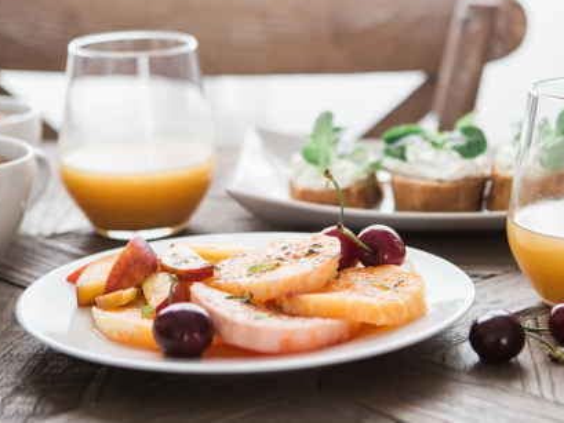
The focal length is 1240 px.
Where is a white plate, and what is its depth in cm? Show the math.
Pixel: (91, 345)
Endpoints: (21, 324), (468, 307)
Size in the image = sqrt((468 - 21)^2 + (324 - 307)^2) = 447 px
Physical size: about 21.7 cm
Depth = focal length * physical size / size in the image = 1240 * 21.7 / 447 = 60.2 cm
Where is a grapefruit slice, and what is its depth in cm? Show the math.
Pixel: (268, 324)
Endpoints: (190, 299), (346, 339)
Size in the image = sqrt((346 - 190)^2 + (339 - 299)^2) = 161 px
Physical size: about 7.4 cm
Depth = focal length * physical size / size in the image = 1240 * 7.4 / 161 = 57.0 cm
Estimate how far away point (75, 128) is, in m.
0.825
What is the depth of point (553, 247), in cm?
63.7
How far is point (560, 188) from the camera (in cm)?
63.0
